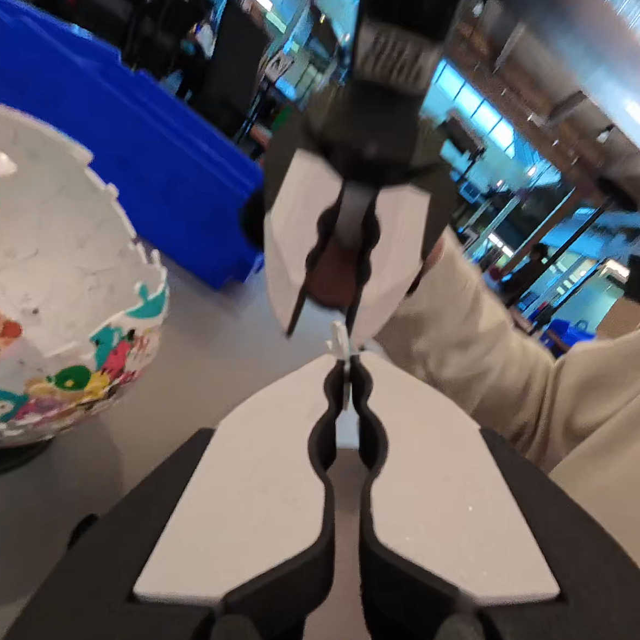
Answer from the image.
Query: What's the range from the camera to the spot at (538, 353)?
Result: Around 40.3 centimeters.
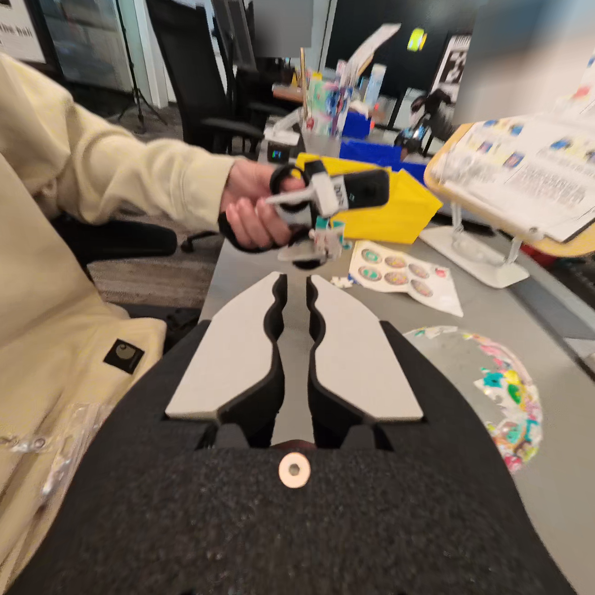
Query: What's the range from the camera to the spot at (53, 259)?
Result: Around 26.2 centimeters.
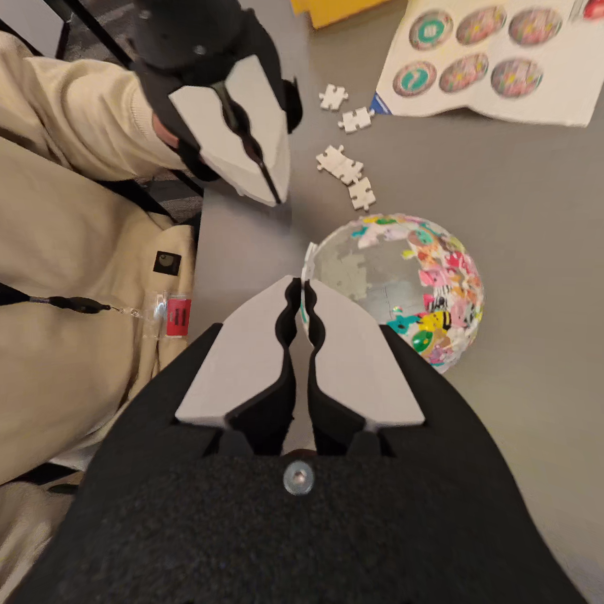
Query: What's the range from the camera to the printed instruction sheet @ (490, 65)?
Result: Around 25.9 centimeters.
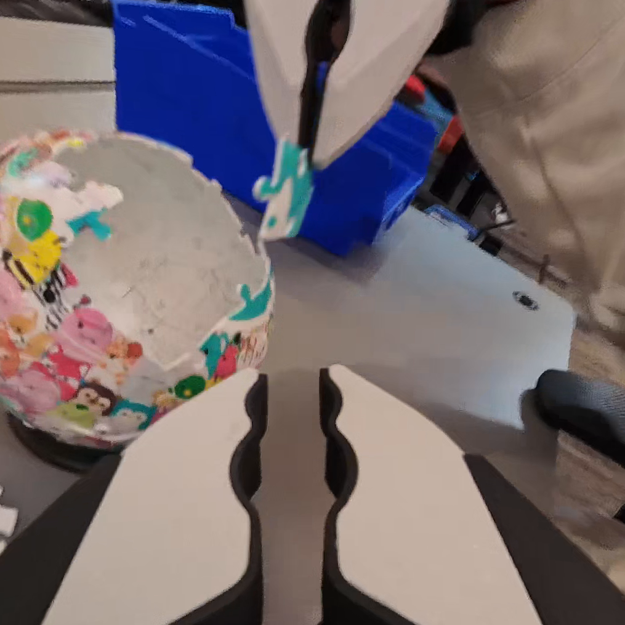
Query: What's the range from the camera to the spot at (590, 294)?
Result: Around 35.9 centimeters.
